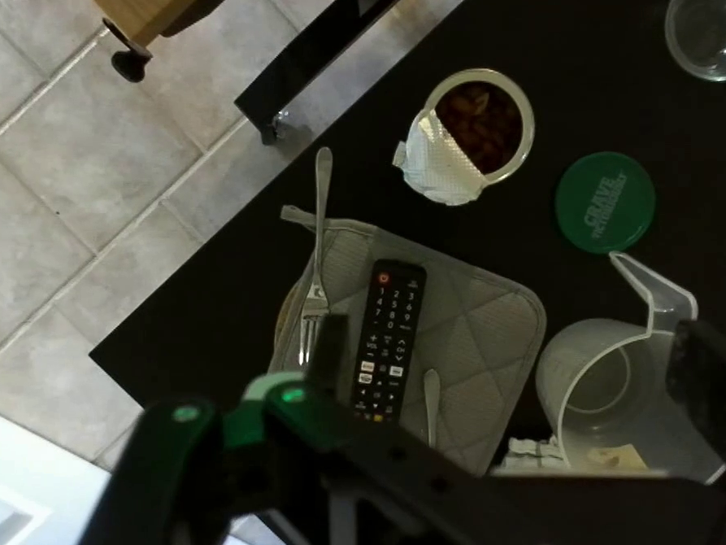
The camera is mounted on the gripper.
Q1. Which is the more distant of the spot at pixel (598, 262) and the spot at pixel (166, 136)?
A1. The spot at pixel (166, 136) is the more distant one.

Q2. camera distance: the spot at pixel (628, 512) less than the spot at pixel (654, 15)?
A2. Yes

Q3. What's the difference between how far the spot at pixel (78, 183) is and how far the spot at pixel (482, 394) is from the camera? (Unit: inches)
A3. 29 inches behind.

Q4. How far back from the lens is the spot at pixel (113, 277)? (Unit: inches)
A4. It's 50 inches away.

Q5. Give the 3D distance separating the spot at pixel (598, 262) and the spot at pixel (654, 15). (Unit: inches)
A5. 8 inches or so.

